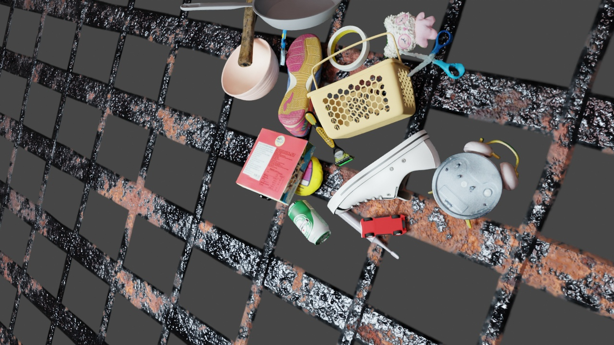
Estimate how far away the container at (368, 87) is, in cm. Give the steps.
Edge pixels: (313, 107), (409, 68)
Physical size across the view ~ 20.4 cm
Apparent size = sqrt((409 - 313)**2 + (107 - 68)**2) = 104 px
Focal length ~ 440 px
Depth = focal length * physical size / apparent size = 440 * 20.4 / 104 = 86.3 cm
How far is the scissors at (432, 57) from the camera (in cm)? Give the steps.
Edge pixels: (401, 54), (452, 35)
Physical size across the view ~ 10.3 cm
Apparent size = sqrt((452 - 401)**2 + (54 - 35)**2) = 54 px
Depth = focal length * physical size / apparent size = 440 * 10.3 / 54 = 83.9 cm
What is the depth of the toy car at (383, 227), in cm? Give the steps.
Edge pixels: (361, 228), (405, 224)
Physical size across the view ~ 8.9 cm
Apparent size = sqrt((405 - 361)**2 + (228 - 224)**2) = 44 px
Depth = focal length * physical size / apparent size = 440 * 8.9 / 44 = 89.0 cm
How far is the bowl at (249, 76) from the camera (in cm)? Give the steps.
Edge pixels: (255, 38), (254, 100)
Physical size across the view ~ 14.7 cm
Apparent size = sqrt((255 - 254)**2 + (100 - 38)**2) = 62 px
Depth = focal length * physical size / apparent size = 440 * 14.7 / 62 = 104.3 cm
